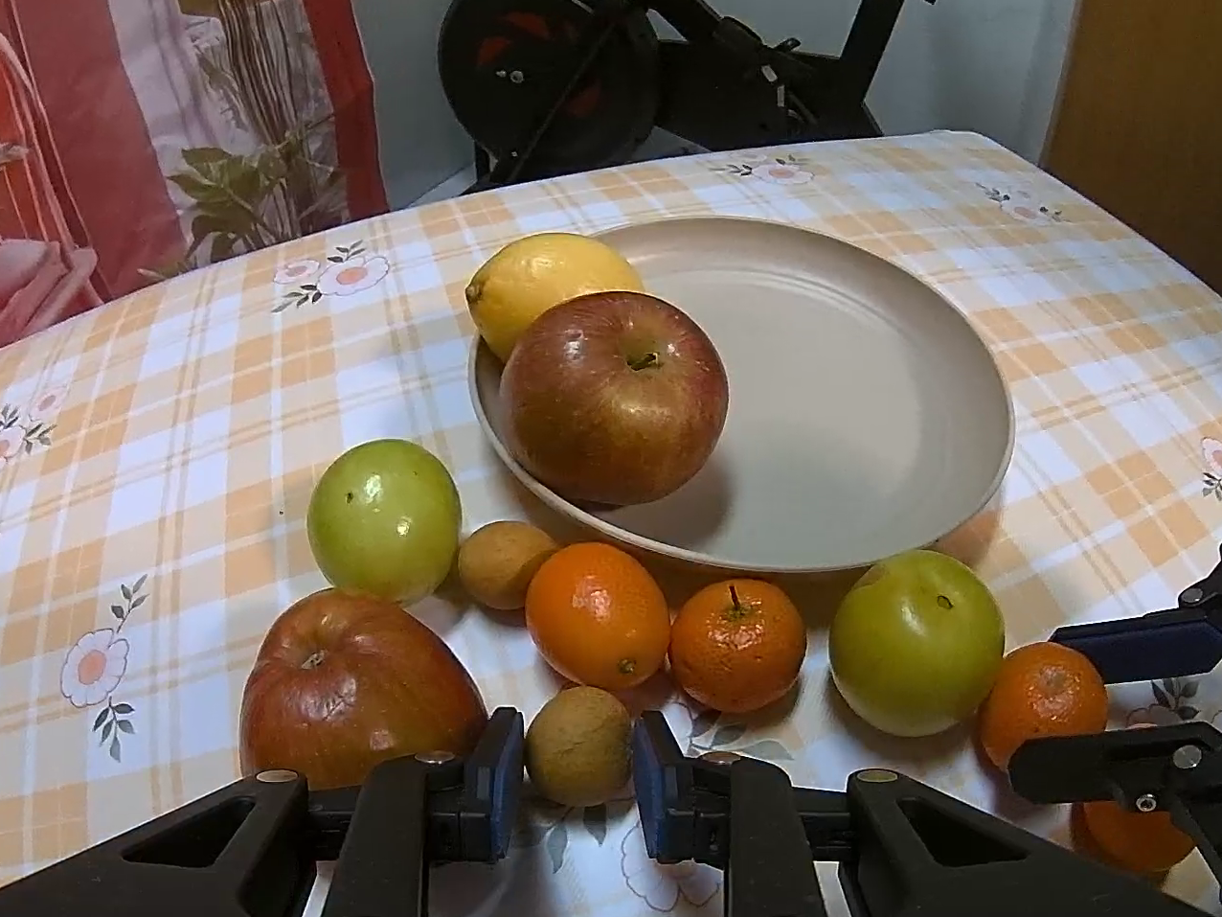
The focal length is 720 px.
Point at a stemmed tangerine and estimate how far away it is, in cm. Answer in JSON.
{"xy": [738, 644], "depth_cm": 17.2}
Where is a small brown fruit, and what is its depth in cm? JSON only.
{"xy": [580, 745], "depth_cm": 15.5}
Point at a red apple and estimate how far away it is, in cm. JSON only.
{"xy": [614, 398], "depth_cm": 18.0}
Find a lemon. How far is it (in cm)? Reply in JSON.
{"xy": [550, 283], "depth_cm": 21.9}
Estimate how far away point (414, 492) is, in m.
0.191
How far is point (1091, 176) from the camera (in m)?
0.576
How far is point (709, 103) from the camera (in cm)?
104.5
